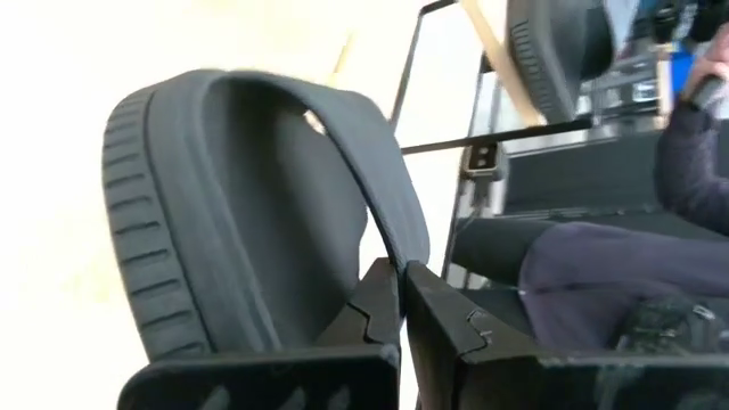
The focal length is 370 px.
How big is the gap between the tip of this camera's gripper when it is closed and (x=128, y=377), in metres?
0.172

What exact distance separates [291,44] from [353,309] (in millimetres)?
265

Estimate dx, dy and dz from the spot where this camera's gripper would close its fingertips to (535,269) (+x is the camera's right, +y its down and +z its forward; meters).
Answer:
(0.384, 0.124, 0.746)

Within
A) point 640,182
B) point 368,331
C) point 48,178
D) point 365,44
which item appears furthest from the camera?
point 640,182

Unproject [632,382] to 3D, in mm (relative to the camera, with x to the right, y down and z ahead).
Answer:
(26, 17, 36)

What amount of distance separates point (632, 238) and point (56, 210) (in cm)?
95.4

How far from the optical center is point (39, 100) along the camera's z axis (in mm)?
170

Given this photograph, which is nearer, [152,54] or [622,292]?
[152,54]

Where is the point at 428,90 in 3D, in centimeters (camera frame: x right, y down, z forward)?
(7.3, -14.0, 43.6)

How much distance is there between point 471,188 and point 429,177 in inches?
2.99

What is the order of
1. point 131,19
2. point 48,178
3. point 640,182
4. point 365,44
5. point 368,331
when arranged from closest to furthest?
1. point 368,331
2. point 48,178
3. point 131,19
4. point 365,44
5. point 640,182

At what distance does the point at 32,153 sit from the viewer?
0.167 metres

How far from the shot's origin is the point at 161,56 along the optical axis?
0.697 feet

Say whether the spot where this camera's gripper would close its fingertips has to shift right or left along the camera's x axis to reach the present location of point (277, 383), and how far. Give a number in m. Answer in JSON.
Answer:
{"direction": "left", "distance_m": 0.019}

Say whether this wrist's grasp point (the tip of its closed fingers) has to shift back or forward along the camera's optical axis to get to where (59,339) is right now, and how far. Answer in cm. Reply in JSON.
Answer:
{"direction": "forward", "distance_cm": 6.1}

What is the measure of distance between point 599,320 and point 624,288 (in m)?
0.081

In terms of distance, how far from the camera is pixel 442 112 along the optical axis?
45.9 cm

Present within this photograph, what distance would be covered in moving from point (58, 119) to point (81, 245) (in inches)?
2.43

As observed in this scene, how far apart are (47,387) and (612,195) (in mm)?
2346

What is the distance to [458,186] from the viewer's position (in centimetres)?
47.7

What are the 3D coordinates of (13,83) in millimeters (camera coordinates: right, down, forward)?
(-159, -56, 164)

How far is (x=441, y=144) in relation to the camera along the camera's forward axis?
0.318 meters

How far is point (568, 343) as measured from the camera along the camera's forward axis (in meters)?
0.737

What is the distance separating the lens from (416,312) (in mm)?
85

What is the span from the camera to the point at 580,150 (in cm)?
229.9

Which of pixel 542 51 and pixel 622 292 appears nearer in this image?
pixel 542 51

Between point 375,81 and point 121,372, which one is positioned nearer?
point 121,372
